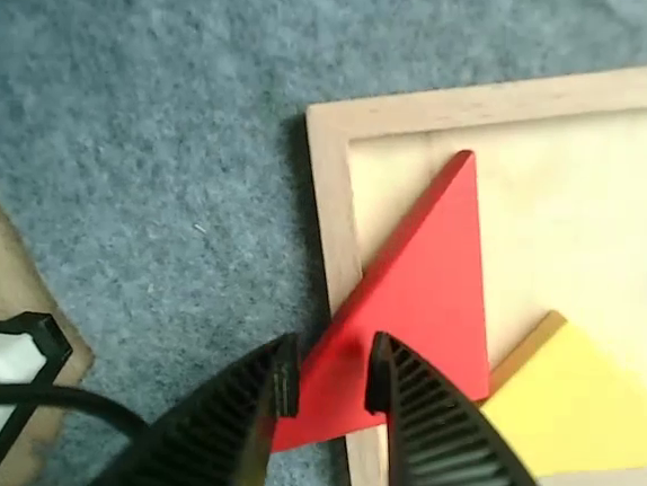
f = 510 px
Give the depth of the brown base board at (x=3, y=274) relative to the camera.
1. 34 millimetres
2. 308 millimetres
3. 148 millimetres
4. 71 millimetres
3. 148 millimetres
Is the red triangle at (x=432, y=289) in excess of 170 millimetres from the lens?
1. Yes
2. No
2. No
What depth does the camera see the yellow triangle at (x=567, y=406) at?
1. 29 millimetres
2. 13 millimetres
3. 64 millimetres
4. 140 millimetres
4. 140 millimetres
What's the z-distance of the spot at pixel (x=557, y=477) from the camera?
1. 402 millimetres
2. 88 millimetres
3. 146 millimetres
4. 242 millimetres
3. 146 millimetres
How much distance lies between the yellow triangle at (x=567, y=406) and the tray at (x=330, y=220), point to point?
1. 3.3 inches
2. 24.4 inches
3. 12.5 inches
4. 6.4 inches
1. 3.3 inches
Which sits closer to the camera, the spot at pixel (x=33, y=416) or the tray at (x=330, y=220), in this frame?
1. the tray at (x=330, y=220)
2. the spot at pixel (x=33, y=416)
1. the tray at (x=330, y=220)
